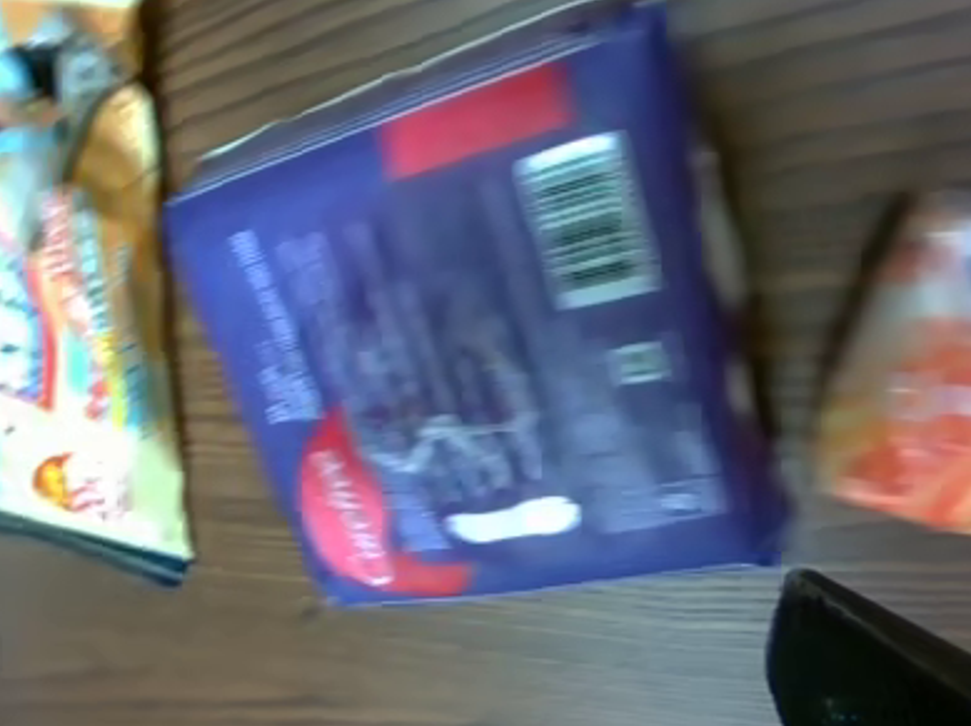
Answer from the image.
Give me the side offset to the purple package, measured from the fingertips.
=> right by 0.7 inches
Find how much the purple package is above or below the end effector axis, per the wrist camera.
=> up by 0.6 inches
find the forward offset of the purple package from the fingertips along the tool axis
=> 3.4 inches
